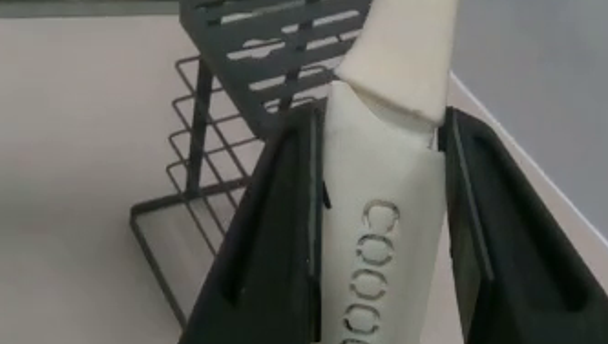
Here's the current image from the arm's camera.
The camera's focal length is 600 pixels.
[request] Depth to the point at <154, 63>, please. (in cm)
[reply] 64.8 cm
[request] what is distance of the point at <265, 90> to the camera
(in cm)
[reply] 32.2 cm
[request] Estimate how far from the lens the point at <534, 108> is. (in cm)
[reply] 68.1 cm
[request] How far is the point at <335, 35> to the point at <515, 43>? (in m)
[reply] 0.402 m
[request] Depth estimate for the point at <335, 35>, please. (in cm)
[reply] 36.8 cm
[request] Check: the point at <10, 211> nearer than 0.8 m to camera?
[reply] yes
